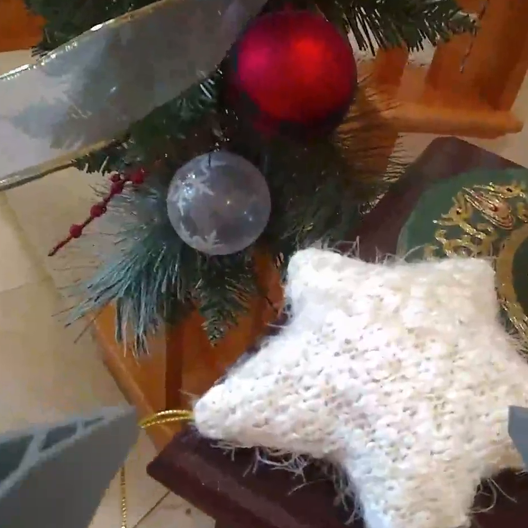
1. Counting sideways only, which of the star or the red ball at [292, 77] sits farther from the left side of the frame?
The star
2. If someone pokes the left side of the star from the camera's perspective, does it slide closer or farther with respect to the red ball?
Farther
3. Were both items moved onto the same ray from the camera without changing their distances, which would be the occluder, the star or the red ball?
The star
